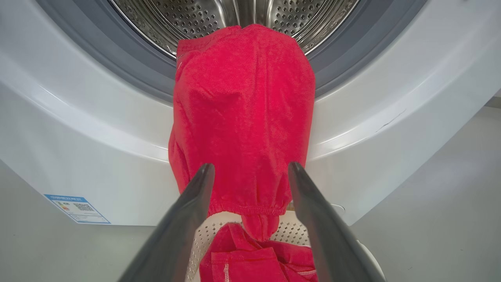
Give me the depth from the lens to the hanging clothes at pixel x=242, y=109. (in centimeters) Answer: around 17.7 centimeters
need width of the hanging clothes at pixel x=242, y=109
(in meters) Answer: around 0.137 meters
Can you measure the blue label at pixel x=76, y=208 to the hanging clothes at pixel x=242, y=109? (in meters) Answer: around 0.403 meters
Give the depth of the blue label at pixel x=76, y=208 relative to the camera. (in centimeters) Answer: around 34.9 centimeters
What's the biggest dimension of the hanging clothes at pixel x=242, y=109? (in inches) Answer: around 8.2 inches
